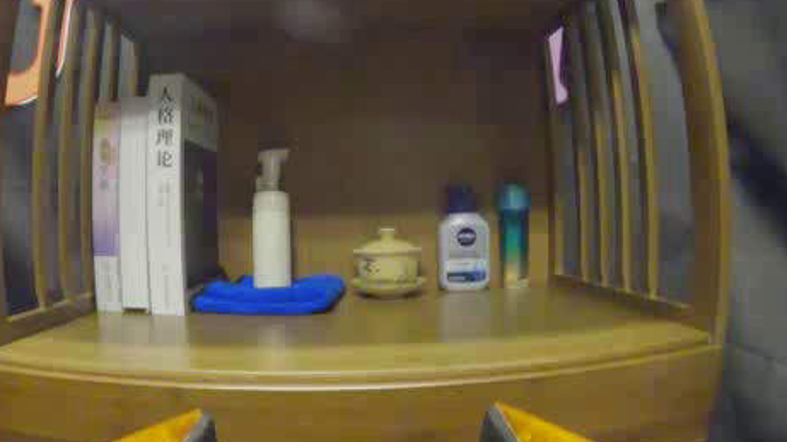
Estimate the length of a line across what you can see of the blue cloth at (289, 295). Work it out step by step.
Actual span ≈ 14.3 cm
Opposite edges: (197, 295), (340, 295)
Span in the image = 340 − 197 = 143 px
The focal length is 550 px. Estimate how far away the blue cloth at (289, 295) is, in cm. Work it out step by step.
Depth = focal length × actual span ÷ span in the image = 550 × 14.3 ÷ 143 = 55.0 cm
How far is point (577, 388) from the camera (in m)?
0.31
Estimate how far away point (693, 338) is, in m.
0.33
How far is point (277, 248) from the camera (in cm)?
62.3
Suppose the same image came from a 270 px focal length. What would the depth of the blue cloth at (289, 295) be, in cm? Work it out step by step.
Depth = focal length × actual span ÷ span in the image = 270 × 14.3 ÷ 143 = 27.0 cm
